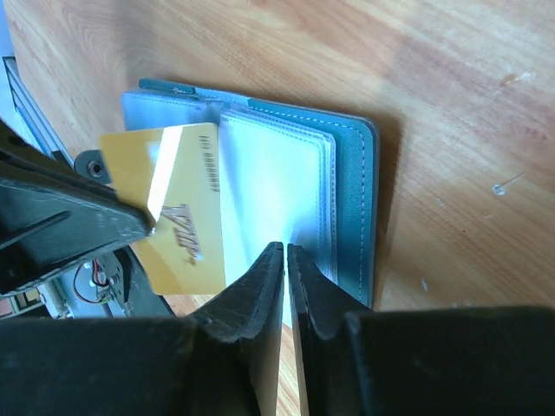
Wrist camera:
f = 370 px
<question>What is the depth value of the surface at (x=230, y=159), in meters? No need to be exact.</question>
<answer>0.15</answer>
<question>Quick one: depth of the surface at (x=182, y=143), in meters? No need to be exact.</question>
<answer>0.15</answer>
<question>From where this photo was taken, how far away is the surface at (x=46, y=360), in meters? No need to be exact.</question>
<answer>0.03</answer>
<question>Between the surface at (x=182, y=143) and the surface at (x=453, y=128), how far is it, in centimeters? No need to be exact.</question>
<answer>10</answer>
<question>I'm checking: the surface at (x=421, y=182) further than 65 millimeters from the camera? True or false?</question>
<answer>true</answer>
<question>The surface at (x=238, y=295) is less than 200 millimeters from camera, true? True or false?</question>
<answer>true</answer>
